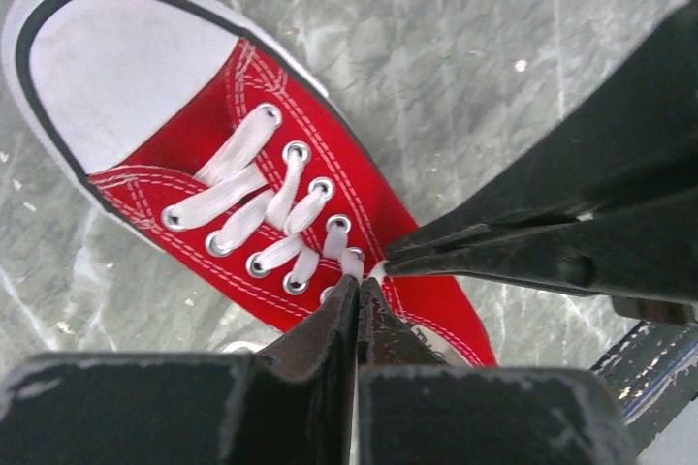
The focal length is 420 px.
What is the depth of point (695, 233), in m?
0.073
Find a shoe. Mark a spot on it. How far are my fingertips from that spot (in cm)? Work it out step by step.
Where the fingertips would meet: pixel (360, 284), depth ≈ 14.9 cm
Shoe: pixel (192, 130), depth ≈ 13.7 cm
Ahead = object depth - fingertip depth = 13.7 - 14.9 = -1.2 cm
Right of the fingertips ≈ -5.5 cm
Down from the fingertips ≈ -5.2 cm
Straight-line distance = √(ahead² + right² + down²) = √((-1.2)² + (-5.5)² + (-5.2)²) = 7.7 cm
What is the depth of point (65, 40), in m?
0.116
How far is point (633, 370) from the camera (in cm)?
33.2
